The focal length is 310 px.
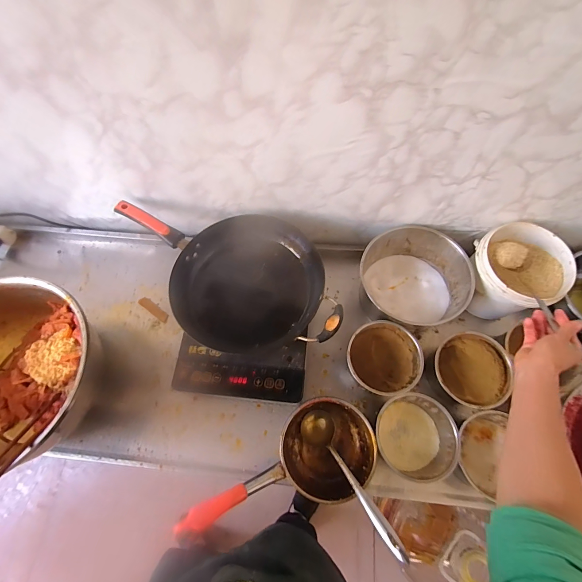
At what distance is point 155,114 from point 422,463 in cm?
80.6

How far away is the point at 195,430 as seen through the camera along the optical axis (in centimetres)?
68.6

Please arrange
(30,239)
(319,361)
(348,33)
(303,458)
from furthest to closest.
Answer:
(30,239) → (319,361) → (303,458) → (348,33)

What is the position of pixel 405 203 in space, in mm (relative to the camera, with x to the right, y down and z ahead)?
(237, -183, 651)

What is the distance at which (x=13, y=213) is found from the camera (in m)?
0.82

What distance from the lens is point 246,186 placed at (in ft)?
2.16

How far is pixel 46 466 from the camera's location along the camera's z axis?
1.25 meters

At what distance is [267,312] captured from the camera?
2.239 feet

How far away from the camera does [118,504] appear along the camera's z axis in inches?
44.94

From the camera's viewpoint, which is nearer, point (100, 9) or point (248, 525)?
point (100, 9)

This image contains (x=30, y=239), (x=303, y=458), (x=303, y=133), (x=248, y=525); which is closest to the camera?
(x=303, y=133)

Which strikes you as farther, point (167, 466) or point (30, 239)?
point (30, 239)

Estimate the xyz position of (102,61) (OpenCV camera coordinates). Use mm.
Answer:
(-261, -317, 433)

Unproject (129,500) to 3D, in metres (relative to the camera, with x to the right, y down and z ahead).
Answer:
(-0.589, 0.765, 1.145)

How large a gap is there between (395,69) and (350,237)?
1.335ft

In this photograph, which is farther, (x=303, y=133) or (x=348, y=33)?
(x=303, y=133)

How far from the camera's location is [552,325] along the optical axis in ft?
1.66

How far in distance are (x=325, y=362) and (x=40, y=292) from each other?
65.0 centimetres

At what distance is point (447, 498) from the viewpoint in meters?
0.61

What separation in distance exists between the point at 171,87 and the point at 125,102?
0.09 metres

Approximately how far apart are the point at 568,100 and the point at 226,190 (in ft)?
1.89

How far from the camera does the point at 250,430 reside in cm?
67.5

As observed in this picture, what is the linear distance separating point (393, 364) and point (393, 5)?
606 millimetres
